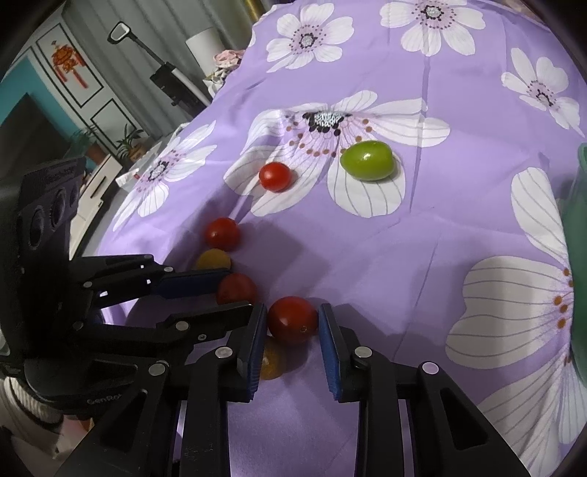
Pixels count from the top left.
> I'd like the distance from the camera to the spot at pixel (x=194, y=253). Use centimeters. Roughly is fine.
I'd say 18 cm.
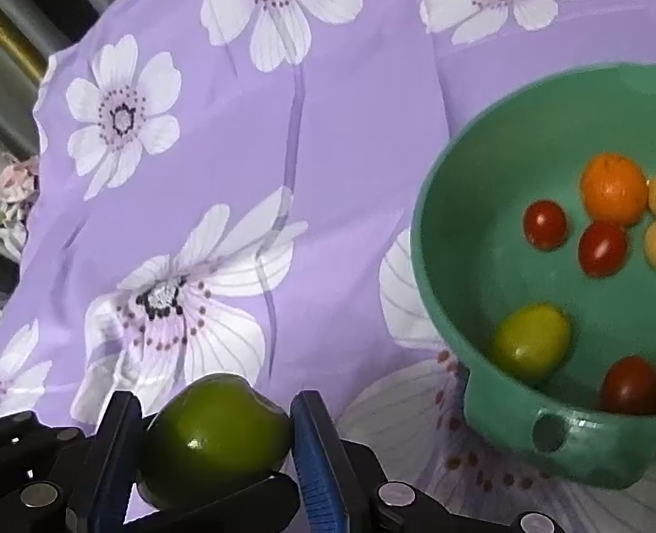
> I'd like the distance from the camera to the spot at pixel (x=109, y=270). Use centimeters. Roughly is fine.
I'd say 49 cm.
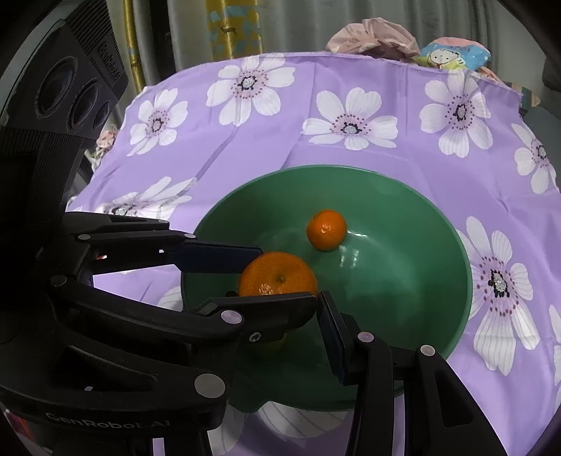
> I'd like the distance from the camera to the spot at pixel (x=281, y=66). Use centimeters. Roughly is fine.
I'd say 45 cm.
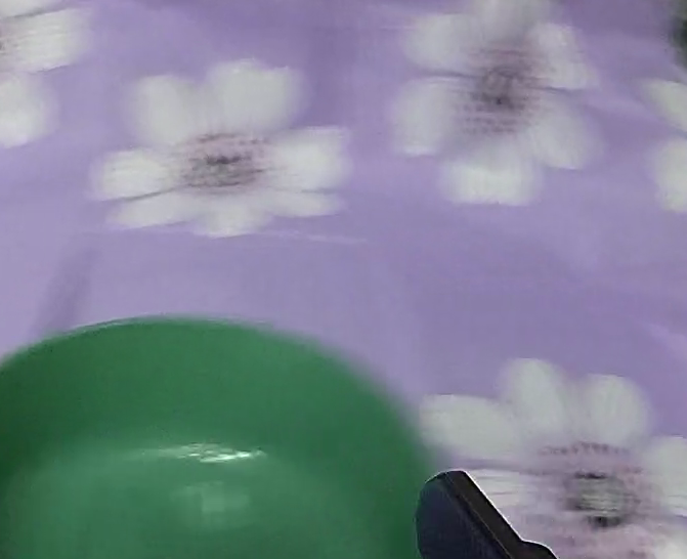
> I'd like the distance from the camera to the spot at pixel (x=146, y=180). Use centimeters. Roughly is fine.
I'd say 59 cm.
